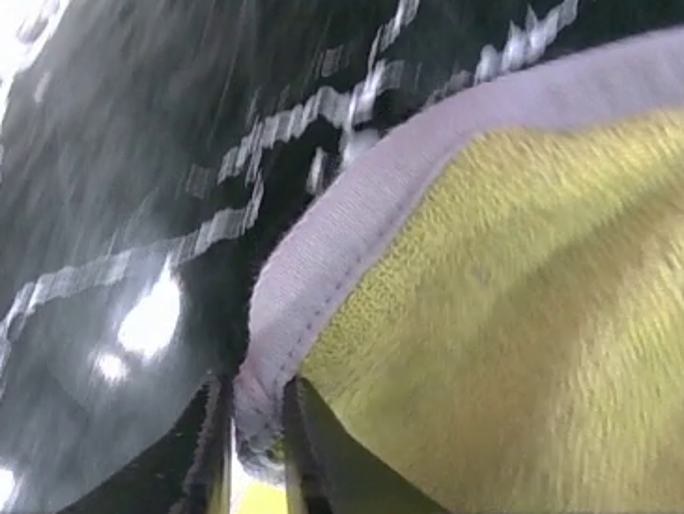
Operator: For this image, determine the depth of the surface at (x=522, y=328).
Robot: About 15.4 centimeters.
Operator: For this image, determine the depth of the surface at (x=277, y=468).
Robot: About 15.7 centimeters.
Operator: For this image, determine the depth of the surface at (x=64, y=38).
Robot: About 13.5 centimeters.
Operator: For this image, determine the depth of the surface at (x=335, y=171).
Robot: About 14.7 centimeters.
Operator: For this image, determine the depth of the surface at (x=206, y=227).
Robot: About 14.8 centimeters.
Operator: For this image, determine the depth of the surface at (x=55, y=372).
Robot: About 15.6 centimeters.
